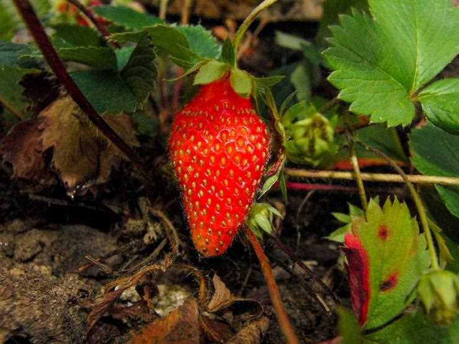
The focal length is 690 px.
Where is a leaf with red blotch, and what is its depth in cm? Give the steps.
Pixel: (384, 261)
Opposite edges: (375, 327), (395, 199)
Size in pixels = sqrt((395 - 375)^2 + (327 - 199)^2) = 130 px
Physical size ≈ 2.8 cm
Depth = focal length * physical size / size in pixels = 690 * 2.8 / 130 = 14.9 cm
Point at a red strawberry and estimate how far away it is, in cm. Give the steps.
Pixel: (218, 162)
Opposite edges: (212, 255), (221, 79)
Size in pixels = sqrt((221 - 212)^2 + (255 - 79)^2) = 176 px
Physical size ≈ 4.0 cm
Depth = focal length * physical size / size in pixels = 690 * 4.0 / 176 = 15.7 cm
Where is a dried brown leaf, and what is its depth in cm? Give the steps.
Pixel: (82, 144)
Opposite edges: (41, 113), (111, 166)
Size in pixels = sqrt((111 - 41)^2 + (166 - 113)^2) = 88 px
Physical size ≈ 2.2 cm
Depth = focal length * physical size / size in pixels = 690 * 2.2 / 88 = 17.3 cm
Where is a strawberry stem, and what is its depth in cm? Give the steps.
Pixel: (416, 202)
Opposite edges: (359, 140), (438, 269)
Size in pixels = sqrt((438 - 359)^2 + (269 - 140)^2) = 151 px
Physical size ≈ 3.3 cm
Depth = focal length * physical size / size in pixels = 690 * 3.3 / 151 = 15.1 cm
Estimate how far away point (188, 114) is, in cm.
16.0
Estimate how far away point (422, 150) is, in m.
0.18
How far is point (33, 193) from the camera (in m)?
0.18
